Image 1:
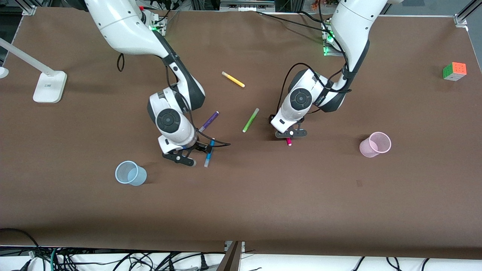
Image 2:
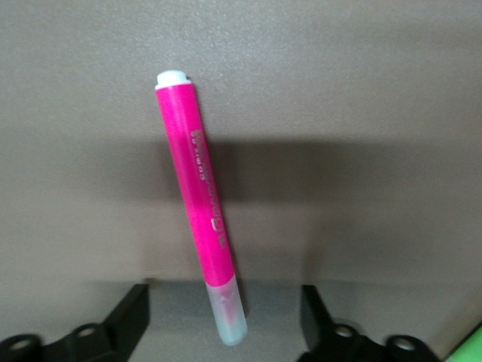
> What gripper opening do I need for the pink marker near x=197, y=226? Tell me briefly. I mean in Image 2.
Measured across, the pink marker near x=197, y=226 comes to 15 mm.
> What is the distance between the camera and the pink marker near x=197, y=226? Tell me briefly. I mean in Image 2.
Looking through the camera, the pink marker near x=197, y=226 is about 131 mm away.
